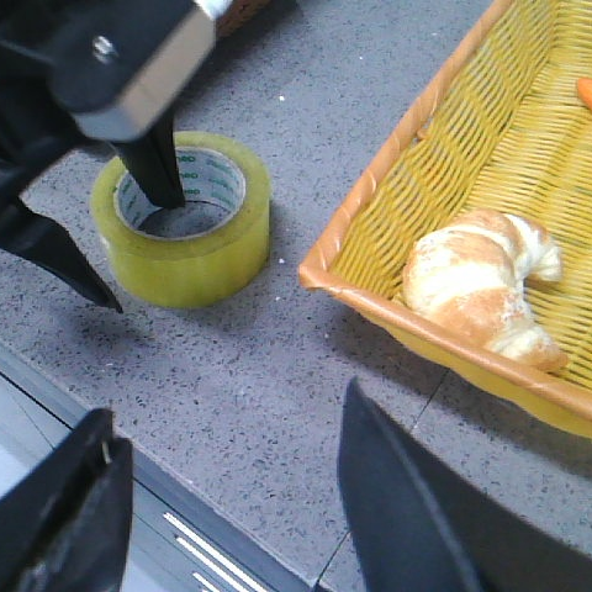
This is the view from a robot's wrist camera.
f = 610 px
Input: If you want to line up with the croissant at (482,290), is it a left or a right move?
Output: right
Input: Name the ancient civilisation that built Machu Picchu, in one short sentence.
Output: Machu Picchu was built by the Inca.
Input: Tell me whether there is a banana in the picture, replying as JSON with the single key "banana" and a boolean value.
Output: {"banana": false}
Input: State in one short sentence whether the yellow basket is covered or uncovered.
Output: The yellow basket is uncovered.
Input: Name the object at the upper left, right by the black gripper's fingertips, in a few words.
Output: a roll of packing tape
